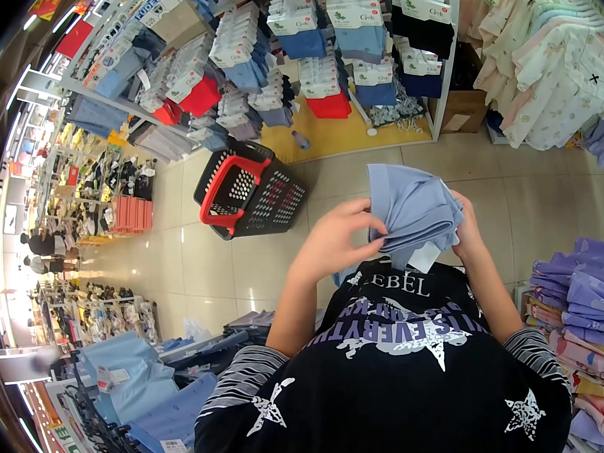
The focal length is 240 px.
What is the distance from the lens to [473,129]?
1.078m

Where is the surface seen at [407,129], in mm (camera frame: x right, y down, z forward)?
(602, -569, 1213)

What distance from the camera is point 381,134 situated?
50.29 inches

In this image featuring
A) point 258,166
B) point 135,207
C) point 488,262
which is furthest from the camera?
point 135,207

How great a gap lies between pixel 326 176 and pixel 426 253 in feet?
3.770

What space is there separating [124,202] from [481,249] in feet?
8.515

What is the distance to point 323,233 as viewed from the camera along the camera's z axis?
291mm

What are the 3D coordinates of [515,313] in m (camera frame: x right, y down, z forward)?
(0.335, 0.135, 0.245)

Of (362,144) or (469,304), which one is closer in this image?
(469,304)

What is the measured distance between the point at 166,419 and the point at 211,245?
1.548 m

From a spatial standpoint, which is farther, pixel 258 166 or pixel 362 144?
pixel 362 144

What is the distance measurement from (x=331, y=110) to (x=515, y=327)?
830 millimetres

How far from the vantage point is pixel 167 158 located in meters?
1.149

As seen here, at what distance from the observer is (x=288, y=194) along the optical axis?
47.59 inches

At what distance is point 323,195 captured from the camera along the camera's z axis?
1.431m

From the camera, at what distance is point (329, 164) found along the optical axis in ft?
4.613

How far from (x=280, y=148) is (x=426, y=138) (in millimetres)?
917

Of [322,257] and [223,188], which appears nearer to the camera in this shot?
[322,257]

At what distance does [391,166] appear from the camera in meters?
0.316

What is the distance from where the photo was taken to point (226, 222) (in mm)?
866

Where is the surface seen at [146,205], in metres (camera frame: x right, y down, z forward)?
(-1.640, -0.238, 2.135)

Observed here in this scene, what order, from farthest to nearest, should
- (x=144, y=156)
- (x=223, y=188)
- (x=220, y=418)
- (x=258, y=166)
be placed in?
(x=144, y=156)
(x=223, y=188)
(x=258, y=166)
(x=220, y=418)

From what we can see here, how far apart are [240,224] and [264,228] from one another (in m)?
0.234
